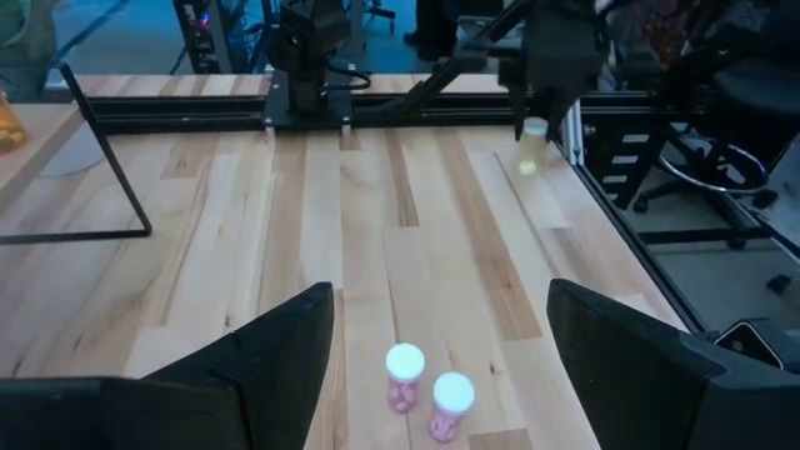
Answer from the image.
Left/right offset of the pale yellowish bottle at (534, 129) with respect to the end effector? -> 4.9 in to the right, more or less.
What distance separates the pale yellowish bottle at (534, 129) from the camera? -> It's about 16.5 in away.
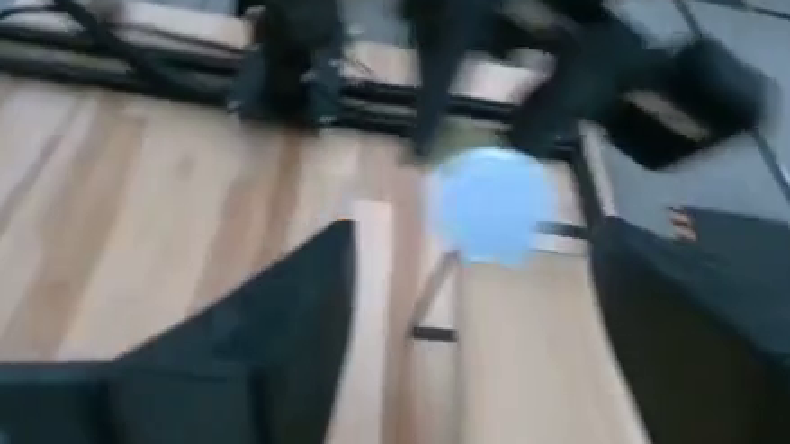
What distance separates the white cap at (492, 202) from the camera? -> It's about 5.4 in away.
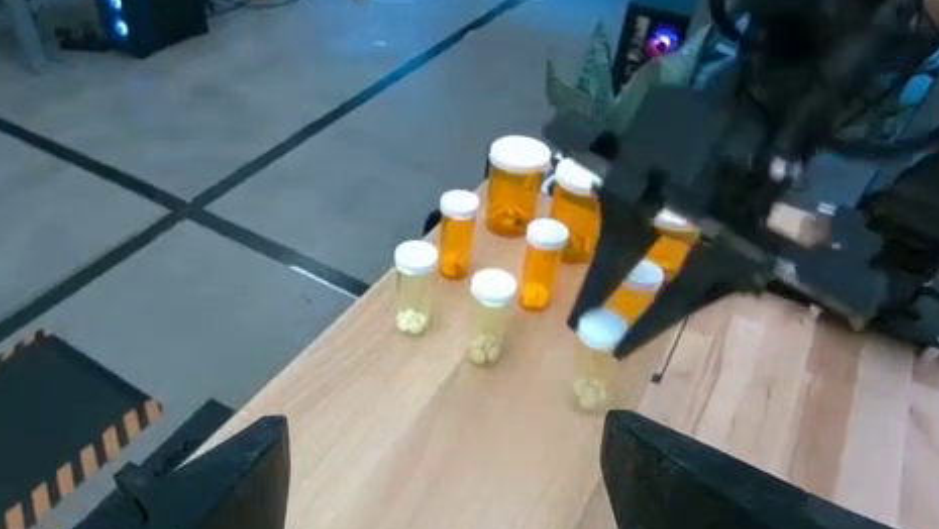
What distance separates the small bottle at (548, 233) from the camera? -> It's about 16.6 in away.
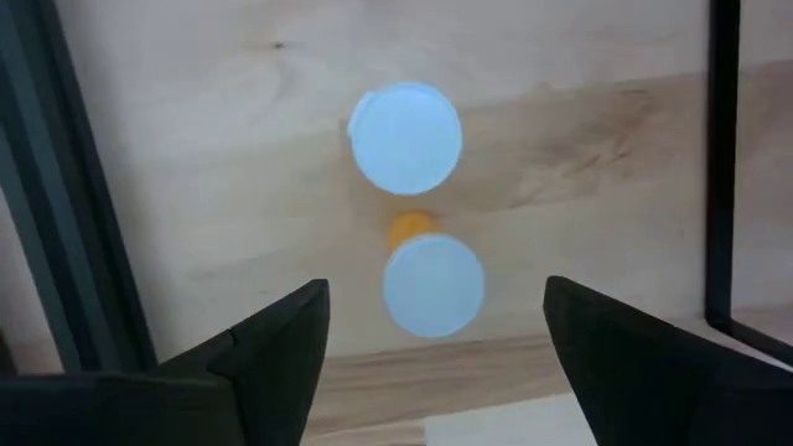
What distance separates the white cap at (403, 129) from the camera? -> It's about 3.6 in away.
